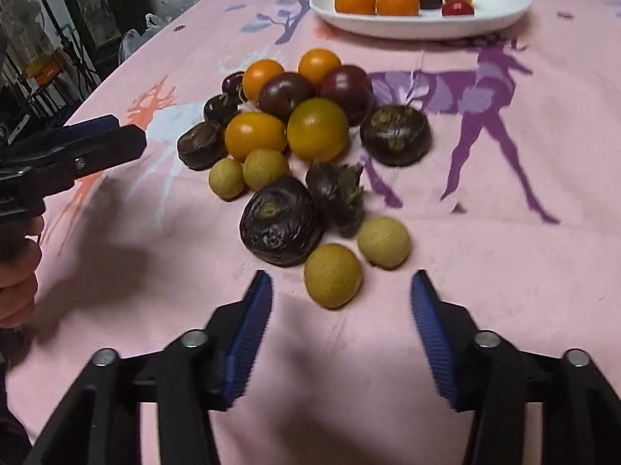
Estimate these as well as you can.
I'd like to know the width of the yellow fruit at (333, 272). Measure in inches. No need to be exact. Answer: 1 inch
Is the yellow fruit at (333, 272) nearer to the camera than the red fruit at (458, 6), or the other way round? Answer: the yellow fruit
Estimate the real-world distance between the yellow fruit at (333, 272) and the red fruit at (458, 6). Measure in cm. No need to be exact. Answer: 26 centimeters
